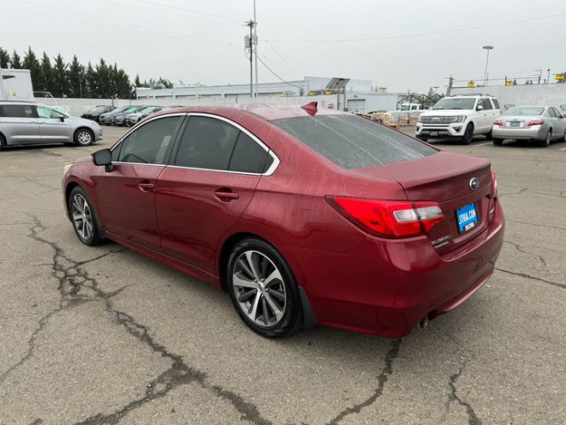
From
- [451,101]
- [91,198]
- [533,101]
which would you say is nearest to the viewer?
[91,198]

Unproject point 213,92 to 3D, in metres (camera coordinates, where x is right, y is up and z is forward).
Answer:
(-11.82, 20.26, 72.72)

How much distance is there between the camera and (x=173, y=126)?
3.74 m

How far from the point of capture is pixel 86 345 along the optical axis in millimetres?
2981

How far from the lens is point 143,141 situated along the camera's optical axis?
4072 mm

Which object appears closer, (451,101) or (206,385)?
(206,385)

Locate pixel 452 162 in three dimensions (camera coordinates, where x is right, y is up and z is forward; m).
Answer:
(1.16, 0.34, 2.93)

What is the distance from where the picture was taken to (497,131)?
16088 mm

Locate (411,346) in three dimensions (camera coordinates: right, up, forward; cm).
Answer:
(88, -92, 294)

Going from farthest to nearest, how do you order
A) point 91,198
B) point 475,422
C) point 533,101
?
point 533,101
point 91,198
point 475,422

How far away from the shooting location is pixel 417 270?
232cm

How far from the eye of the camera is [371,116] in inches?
1093

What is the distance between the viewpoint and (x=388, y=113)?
29.2m

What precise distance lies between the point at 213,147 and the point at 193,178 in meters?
0.28

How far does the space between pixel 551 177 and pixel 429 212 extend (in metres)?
9.00

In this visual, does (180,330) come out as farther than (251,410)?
Yes

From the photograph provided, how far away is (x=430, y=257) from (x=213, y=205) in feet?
5.05

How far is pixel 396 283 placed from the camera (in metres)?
2.31

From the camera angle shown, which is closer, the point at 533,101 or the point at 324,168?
the point at 324,168

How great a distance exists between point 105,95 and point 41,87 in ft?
35.6

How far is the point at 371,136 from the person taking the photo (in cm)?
333

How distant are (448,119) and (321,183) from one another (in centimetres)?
1574

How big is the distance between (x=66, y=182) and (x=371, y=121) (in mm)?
3621
